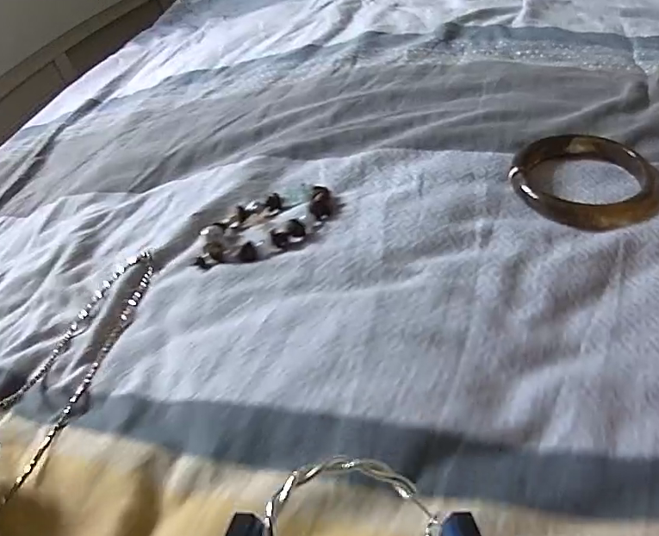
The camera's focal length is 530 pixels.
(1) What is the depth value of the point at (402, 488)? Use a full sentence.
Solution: In camera coordinates, the point at (402, 488) has a depth of 15.2 cm.
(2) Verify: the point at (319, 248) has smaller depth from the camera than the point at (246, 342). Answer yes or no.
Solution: no
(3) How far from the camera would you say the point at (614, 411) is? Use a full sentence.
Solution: Measured from the camera, the point at (614, 411) is 15.1 cm away.
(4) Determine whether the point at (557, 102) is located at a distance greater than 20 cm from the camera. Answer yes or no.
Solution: yes
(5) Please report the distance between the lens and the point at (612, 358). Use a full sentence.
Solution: The range from the camera to the point at (612, 358) is 16.7 cm.
